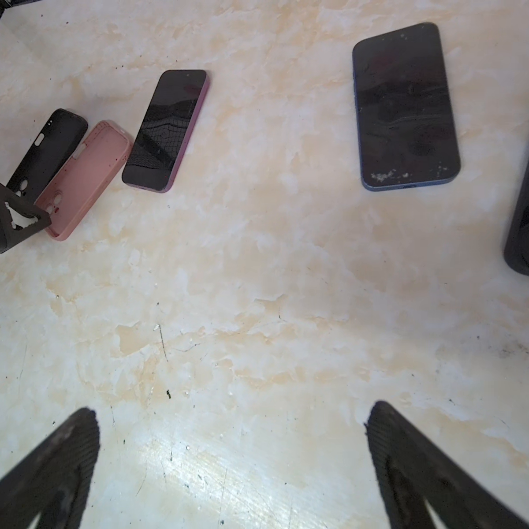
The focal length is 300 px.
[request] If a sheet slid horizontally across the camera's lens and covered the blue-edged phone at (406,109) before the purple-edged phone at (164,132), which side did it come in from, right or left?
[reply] right
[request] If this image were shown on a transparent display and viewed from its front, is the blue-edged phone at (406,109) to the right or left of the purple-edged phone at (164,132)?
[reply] right
